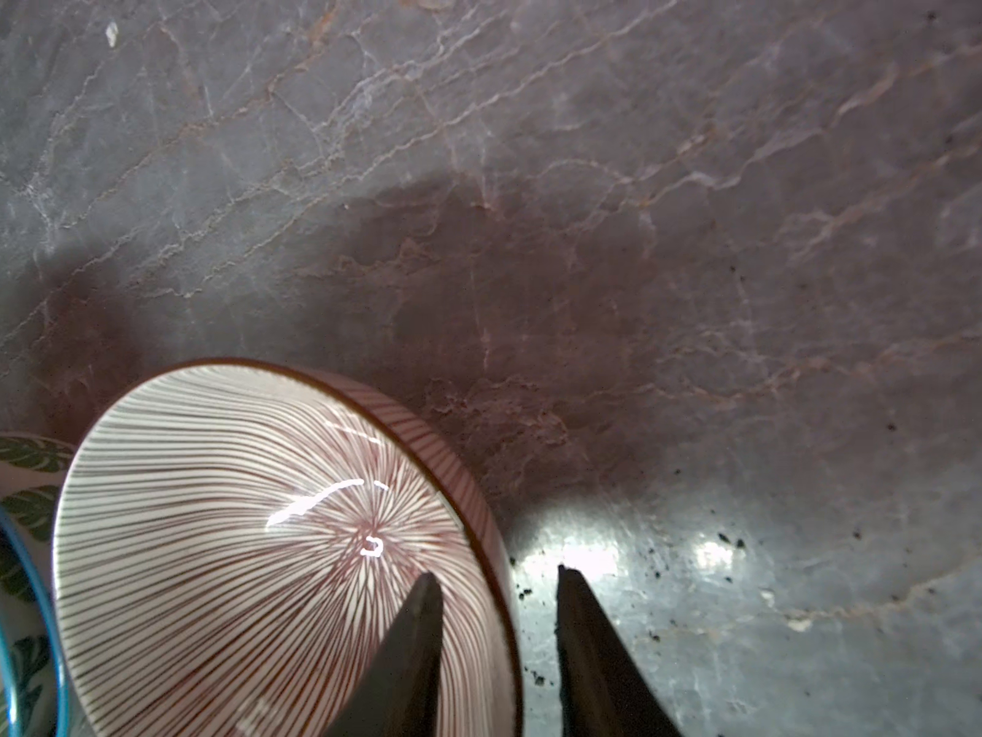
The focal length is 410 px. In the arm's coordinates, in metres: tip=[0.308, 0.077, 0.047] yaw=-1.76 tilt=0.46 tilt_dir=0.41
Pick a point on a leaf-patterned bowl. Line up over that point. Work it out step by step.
Leaf-patterned bowl: at (7, 469)
Spot straight below the gripper: (526, 523)
Gap right in the image ≈ -0.136 m
Gap up in the image ≈ 0.021 m
Image right, in the arm's axes = (cos(yaw), sin(yaw)) = (cos(-1.76), sin(-1.76)) = (-0.188, -0.982)
Image up, in the arm's axes = (-sin(yaw), cos(yaw)) = (0.982, -0.188)
Move = gap right × image right + gap up × image up = -0.136 × (-0.188, -0.982) + 0.021 × (0.982, -0.188) = (0.046, 0.130) m
New position = tip + move = (0.308, 0.077) + (0.046, 0.130) = (0.354, 0.207) m
Distance to move = √(0.046² + 0.130²) = 0.138 m
Lined up already (within 0.02 m)? 0.138 ≥ 0.02, so no
